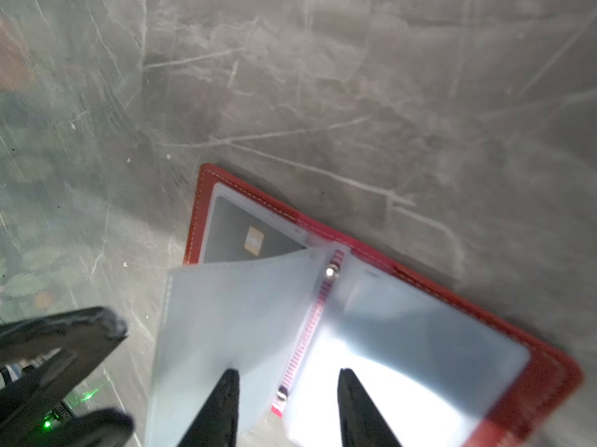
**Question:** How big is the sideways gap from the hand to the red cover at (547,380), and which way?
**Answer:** 0.085 m to the right.

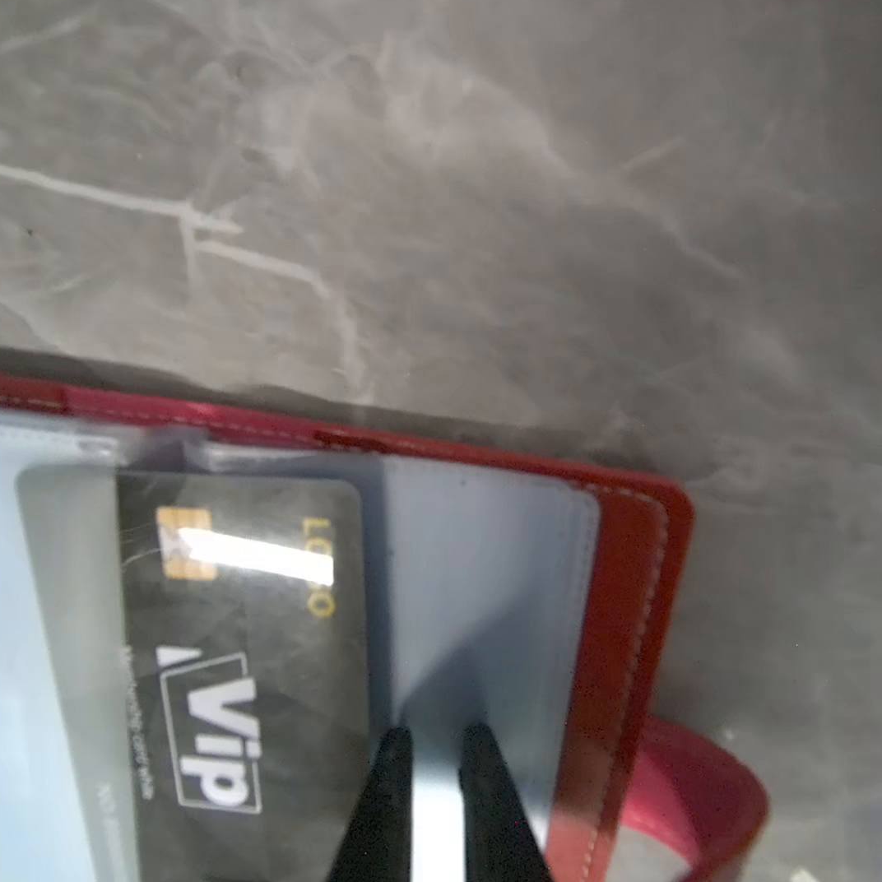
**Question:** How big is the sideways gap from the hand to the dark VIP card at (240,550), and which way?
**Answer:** 0.029 m to the left.

